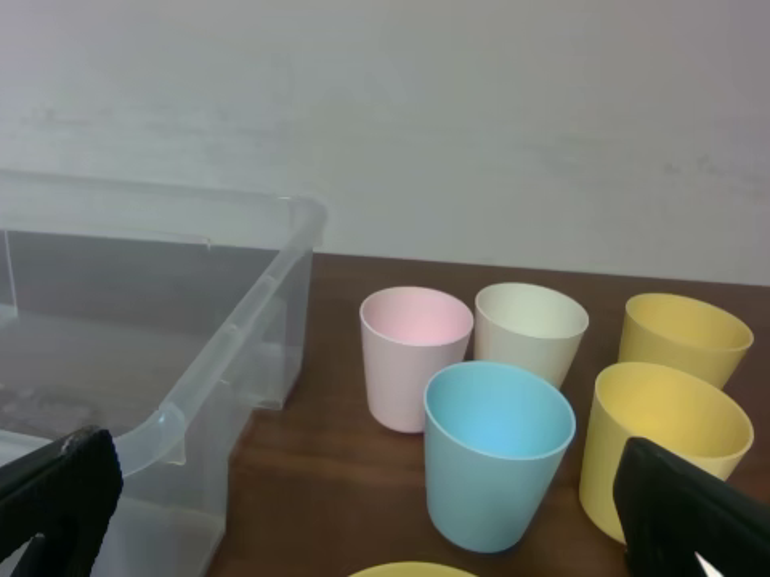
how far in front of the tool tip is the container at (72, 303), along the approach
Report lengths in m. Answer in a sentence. Counting only the direction the gripper points, the container at (72, 303) is ahead of the jaw tips by 0.324 m.
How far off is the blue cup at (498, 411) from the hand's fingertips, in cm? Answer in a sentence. The blue cup at (498, 411) is located 23.5 cm from the end effector's fingertips.
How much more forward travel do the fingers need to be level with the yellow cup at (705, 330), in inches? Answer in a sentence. The axial distance from the jaws to the yellow cup at (705, 330) is 10.2 in.
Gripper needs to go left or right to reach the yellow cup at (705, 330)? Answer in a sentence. To reach the yellow cup at (705, 330), the hand has to go right.
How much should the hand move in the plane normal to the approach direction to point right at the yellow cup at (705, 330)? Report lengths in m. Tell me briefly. Shift 0.250 m right and 0.114 m down.
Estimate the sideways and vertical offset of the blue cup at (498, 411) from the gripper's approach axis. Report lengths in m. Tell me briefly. Shift 0.082 m right and 0.126 m down.
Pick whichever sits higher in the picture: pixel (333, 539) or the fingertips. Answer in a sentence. The fingertips are higher in the picture.
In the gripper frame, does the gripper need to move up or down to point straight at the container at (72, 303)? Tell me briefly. Go down.
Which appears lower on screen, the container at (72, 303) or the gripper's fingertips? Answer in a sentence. The gripper's fingertips are lower in the shot.
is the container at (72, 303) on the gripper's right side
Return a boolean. False
